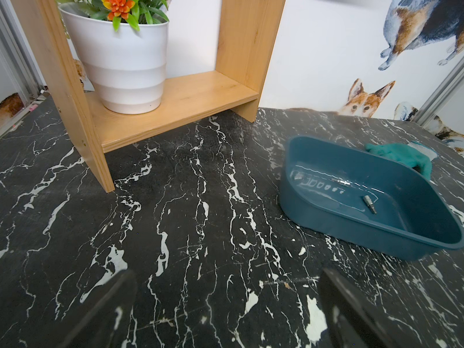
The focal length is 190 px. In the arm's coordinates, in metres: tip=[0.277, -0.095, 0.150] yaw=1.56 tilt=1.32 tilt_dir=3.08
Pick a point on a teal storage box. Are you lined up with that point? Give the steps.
Teal storage box: pixel (330, 174)
Going straight down, the gripper lands at: (204, 340)
Offset right in the image ≈ 0.227 m
Offset up in the image ≈ 0.243 m
Image right, in the arm's axes = (cos(yaw), sin(yaw)) = (cos(1.56), sin(1.56)) = (0.011, 1.000)
Image up, in the arm's axes = (-sin(yaw), cos(yaw)) = (-1.000, 0.011)
Move = offset right × image right + offset up × image up = 0.227 × (0.011, 1.000) + 0.243 × (-1.000, 0.011) = (-0.241, 0.230) m
New position = tip + move = (0.277, -0.095) + (-0.241, 0.230) = (0.036, 0.135) m
Distance to move = √((-0.241)² + 0.230²) = 0.333 m
Lined up (within 0.02 m)? 0.333 ≥ 0.02, so no
